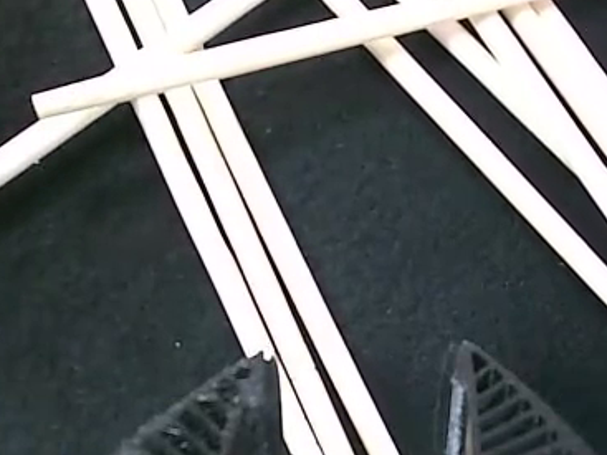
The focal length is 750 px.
Checking: how far is point (x=88, y=40) from point (x=581, y=85), in cm?
Answer: ~10.7 centimeters
I'm checking: point (x=143, y=20) further than 40 centimeters from the camera? (Y/N)
Answer: N
distance from point (x=587, y=55) to point (x=523, y=305), in cm?
Answer: ~5.7 centimeters
What's the range from the camera to point (x=551, y=267), in cm?
Answer: ~16.8 centimeters
Tell me the distance from the camera to point (x=151, y=151). (in cm)
Answer: ~16.5 centimeters
please estimate depth for point (x=581, y=85)
(in cm)
Answer: ~16.6 centimeters
